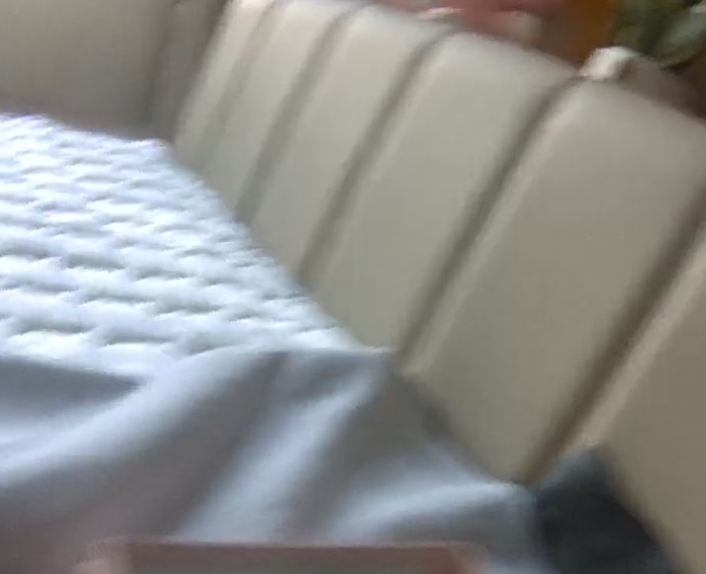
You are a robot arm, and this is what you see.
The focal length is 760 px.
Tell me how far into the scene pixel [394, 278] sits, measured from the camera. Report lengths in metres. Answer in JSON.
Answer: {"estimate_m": 0.724}
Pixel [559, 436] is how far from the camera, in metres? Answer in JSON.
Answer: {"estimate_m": 0.539}
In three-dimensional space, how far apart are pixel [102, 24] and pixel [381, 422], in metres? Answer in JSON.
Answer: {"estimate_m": 1.675}
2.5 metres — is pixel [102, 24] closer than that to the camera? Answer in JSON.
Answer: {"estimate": true}
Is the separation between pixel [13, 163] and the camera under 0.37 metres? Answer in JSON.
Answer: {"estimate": false}
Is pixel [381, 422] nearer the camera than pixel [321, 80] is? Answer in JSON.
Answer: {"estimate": true}
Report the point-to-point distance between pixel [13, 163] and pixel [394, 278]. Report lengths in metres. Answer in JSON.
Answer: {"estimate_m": 0.503}
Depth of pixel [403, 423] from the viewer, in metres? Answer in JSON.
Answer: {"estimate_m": 0.581}
